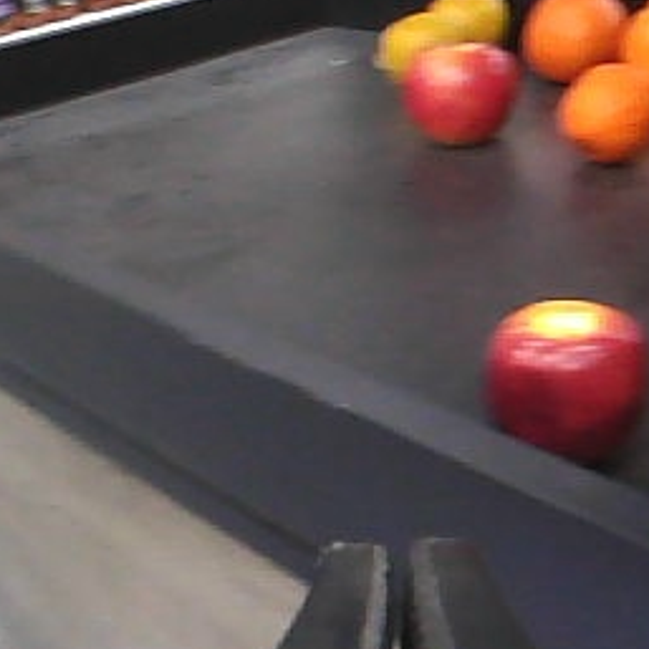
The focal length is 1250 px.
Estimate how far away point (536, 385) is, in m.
0.576
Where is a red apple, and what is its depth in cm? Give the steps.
Pixel: (564, 375)
Edges: (488, 348), (646, 401)
Span in the image = sqrt((646 - 488)**2 + (401 - 348)**2) = 167 px
Actual span ~ 7.8 cm
Depth = focal length * actual span / span in the image = 1250 * 7.8 / 167 = 58.4 cm
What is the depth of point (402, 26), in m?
1.236
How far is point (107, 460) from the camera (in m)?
0.956
